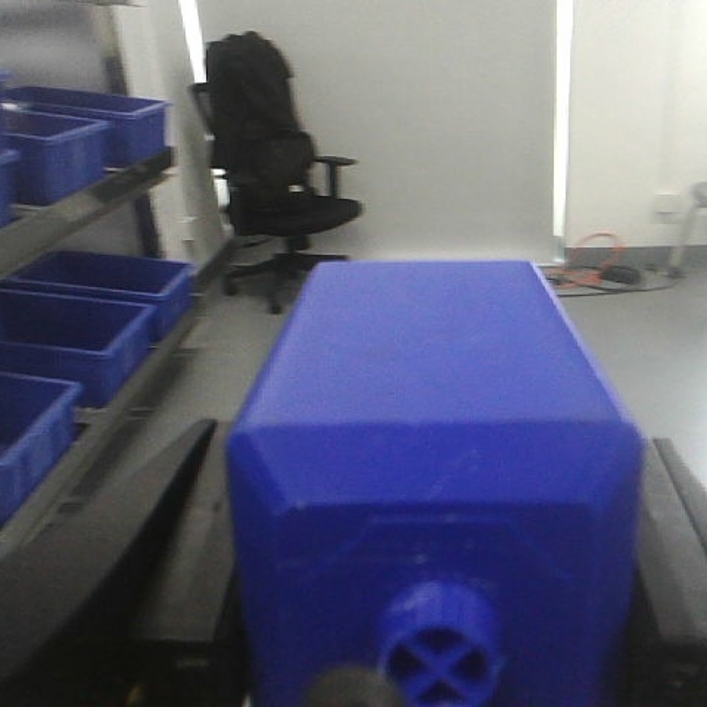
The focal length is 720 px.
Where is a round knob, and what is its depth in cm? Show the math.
Pixel: (433, 663)
Endpoints: (380, 644), (498, 644)
Span in the image = 498 - 380 = 118 px
True span ≈ 1.2 cm
Distance from the camera = focal length · true span / span in the image = 720 · 1.2 / 118 = 7.3 cm
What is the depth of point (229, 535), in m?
0.089
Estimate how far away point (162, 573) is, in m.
0.084
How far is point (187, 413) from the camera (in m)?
2.254
